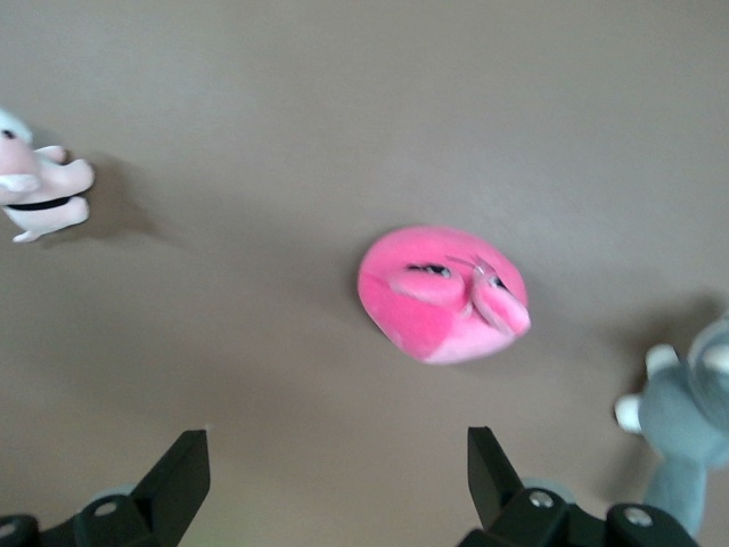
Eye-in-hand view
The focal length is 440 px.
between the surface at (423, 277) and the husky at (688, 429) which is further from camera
the husky at (688, 429)

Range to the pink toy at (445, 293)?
around 396 mm

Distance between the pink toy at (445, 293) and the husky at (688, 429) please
around 315 mm

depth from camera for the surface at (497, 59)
around 532 mm

